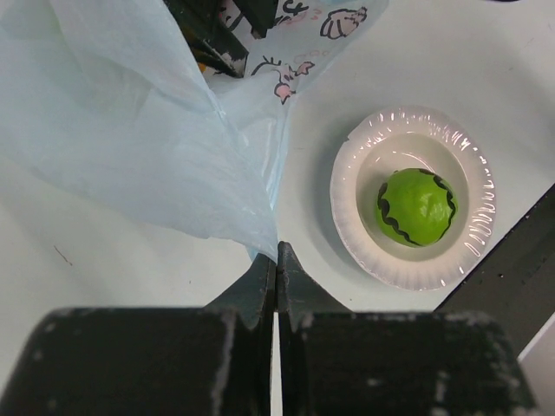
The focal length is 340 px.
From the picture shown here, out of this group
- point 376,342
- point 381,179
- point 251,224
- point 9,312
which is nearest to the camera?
point 376,342

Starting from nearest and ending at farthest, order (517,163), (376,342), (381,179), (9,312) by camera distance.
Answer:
(376,342) < (9,312) < (381,179) < (517,163)

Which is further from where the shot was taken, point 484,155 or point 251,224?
point 484,155

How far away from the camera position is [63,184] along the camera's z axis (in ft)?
1.048

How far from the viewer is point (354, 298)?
38.0cm

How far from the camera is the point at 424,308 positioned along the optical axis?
400 millimetres

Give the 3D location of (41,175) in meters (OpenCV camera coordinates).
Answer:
(-0.233, -0.029, 0.320)

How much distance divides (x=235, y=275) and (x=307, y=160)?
0.493 feet

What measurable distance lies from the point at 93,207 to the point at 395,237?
12.02 inches

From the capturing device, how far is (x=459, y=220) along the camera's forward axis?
1.299 feet

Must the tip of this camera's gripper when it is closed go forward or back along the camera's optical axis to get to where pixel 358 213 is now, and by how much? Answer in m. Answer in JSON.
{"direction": "forward", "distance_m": 0.215}

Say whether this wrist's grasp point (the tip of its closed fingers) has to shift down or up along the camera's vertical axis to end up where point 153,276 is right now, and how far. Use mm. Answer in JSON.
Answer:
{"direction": "down", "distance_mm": 54}

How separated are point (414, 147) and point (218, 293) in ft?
0.918

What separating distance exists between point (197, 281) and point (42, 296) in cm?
14.3

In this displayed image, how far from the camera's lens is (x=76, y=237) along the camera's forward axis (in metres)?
0.324

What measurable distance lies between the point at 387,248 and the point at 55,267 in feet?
1.114

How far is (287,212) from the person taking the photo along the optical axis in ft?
1.225

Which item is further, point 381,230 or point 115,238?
point 381,230

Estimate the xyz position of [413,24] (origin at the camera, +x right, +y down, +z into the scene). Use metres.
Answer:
(0.172, -0.237, 0.441)

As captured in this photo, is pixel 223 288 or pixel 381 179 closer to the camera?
pixel 223 288

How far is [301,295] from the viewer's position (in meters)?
0.087

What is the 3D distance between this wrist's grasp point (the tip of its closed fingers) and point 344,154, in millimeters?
234

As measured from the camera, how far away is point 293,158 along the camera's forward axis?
38.2cm

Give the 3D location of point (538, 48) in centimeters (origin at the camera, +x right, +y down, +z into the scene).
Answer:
(37.0, -22.6, 48.7)

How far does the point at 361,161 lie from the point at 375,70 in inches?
5.23

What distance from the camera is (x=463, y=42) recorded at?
0.457m

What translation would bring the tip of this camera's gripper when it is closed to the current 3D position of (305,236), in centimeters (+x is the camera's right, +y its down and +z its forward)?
(2.8, 1.6, 22.5)
